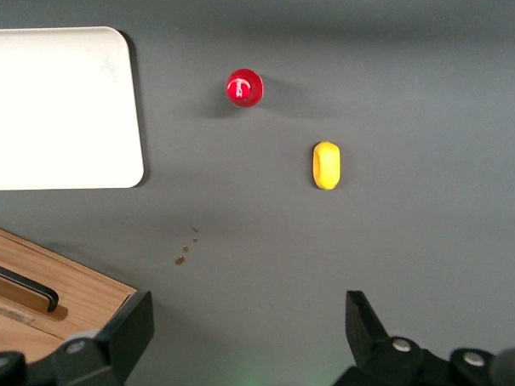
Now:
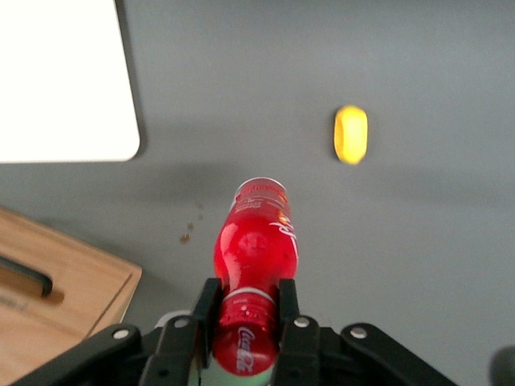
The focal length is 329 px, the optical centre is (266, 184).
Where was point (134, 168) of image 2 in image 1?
[137, 197]
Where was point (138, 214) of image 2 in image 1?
[138, 238]
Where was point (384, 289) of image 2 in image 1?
hidden
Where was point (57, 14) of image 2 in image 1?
[79, 65]
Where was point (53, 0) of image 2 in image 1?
[77, 54]
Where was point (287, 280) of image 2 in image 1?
on the gripper
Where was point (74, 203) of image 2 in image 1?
[79, 228]
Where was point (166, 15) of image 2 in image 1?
[171, 67]
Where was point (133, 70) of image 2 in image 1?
[140, 111]
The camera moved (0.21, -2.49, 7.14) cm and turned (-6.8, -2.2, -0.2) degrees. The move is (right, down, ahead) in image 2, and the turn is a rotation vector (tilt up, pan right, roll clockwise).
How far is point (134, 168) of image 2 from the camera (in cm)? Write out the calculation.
Same point in image 1: (137, 197)
Lens distortion: small
Without the rotation = (137, 197) rotated by (6.8, 2.2, 0.2) degrees = (151, 158)
Disparity in x = 151 - 134 = 17 px
Pixels from centre = 151 - 266 = -115 px
Depth = (focal length · move right - pixels from centre · move ahead) / disparity = (329 · 0.21 - (-115) · 7.14) / 17 = (69.09 - (-821.1)) / 17 = 890.19 / 17 = 52.4 cm
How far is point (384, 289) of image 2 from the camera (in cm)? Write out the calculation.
Same point in image 1: hidden, so can't triangulate
Depth ≈ 60.2 cm
